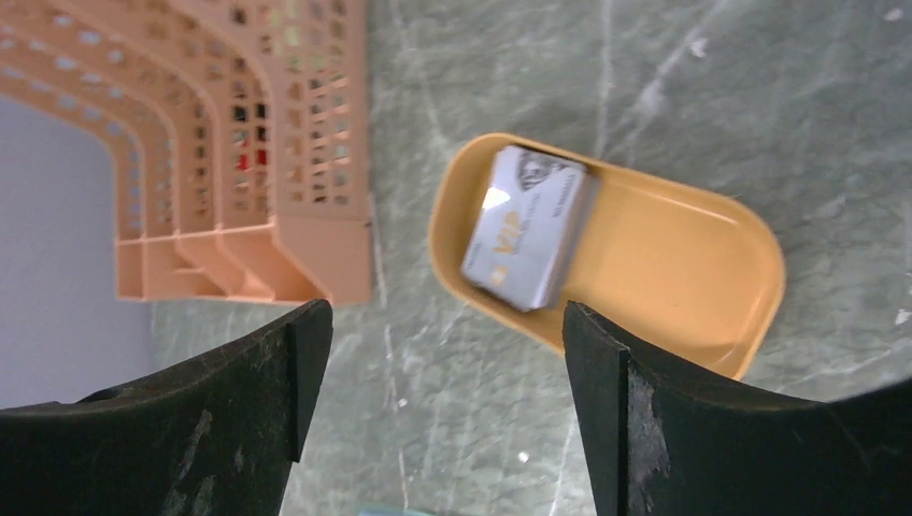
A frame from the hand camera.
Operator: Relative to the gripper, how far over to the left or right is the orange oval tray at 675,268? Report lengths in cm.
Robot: Right 12.0 centimetres.
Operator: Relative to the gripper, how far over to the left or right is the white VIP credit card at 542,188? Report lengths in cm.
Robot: Right 5.0 centimetres.
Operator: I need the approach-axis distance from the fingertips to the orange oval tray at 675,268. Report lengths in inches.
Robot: 3.0 inches.
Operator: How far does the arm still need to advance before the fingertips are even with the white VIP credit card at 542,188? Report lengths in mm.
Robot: 121 millimetres.
